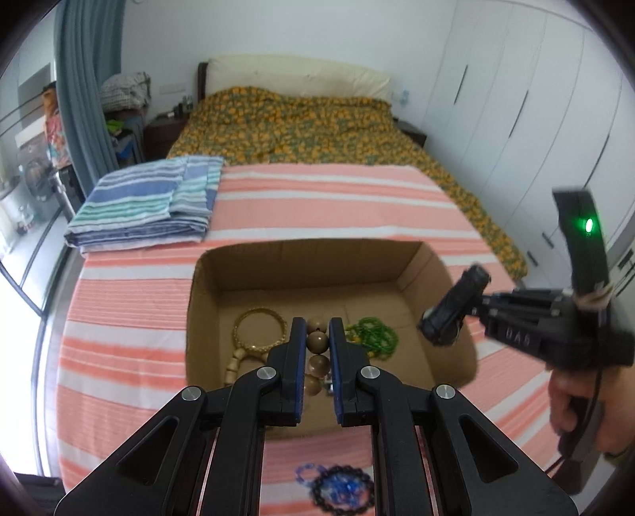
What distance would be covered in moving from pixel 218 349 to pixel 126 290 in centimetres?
18.7

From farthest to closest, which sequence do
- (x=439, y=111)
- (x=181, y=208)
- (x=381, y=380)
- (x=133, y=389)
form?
(x=439, y=111) → (x=181, y=208) → (x=133, y=389) → (x=381, y=380)

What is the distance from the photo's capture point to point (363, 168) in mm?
631

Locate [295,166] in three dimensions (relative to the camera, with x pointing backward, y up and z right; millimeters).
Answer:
(-582, 244, -49)

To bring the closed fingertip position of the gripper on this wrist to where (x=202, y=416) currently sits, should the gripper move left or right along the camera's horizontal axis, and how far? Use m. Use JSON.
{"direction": "left", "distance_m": 0.033}

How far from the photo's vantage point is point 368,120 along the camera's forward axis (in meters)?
1.774

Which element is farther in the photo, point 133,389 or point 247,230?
point 247,230

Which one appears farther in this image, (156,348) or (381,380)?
(156,348)

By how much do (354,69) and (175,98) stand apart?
64.98 inches

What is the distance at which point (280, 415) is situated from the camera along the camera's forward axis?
64 millimetres

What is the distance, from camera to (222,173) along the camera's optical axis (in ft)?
1.701

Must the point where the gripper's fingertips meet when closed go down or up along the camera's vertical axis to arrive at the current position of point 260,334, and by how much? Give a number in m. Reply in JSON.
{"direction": "down", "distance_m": 0.053}

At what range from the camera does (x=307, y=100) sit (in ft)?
5.650

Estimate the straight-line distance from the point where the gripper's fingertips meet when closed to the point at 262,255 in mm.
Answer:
166

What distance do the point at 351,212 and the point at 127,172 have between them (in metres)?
0.529

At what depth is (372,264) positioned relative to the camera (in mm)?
331

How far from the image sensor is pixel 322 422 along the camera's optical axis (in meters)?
0.232

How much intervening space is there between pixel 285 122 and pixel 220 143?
1.830 feet

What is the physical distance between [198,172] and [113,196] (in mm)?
196

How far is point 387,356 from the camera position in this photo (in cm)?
29.5

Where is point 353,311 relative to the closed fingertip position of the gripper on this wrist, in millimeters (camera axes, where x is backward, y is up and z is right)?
(-204, -33, 53)

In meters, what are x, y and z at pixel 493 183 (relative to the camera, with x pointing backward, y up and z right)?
(-1.649, 0.698, 1.561)

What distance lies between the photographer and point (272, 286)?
1.082 ft

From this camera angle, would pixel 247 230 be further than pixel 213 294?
Yes

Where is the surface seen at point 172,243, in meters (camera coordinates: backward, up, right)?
(-0.367, 0.033, -0.243)

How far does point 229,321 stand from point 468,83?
274.7 cm

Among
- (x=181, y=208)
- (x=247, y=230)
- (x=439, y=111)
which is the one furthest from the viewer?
(x=439, y=111)
